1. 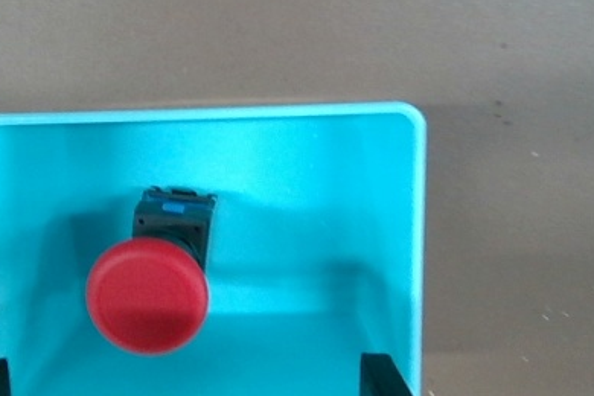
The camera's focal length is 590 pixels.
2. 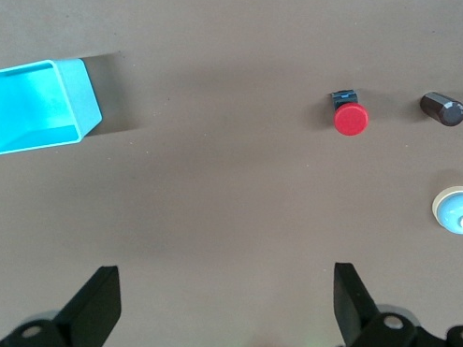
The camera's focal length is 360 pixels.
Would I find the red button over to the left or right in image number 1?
Left.
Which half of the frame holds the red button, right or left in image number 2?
Right.
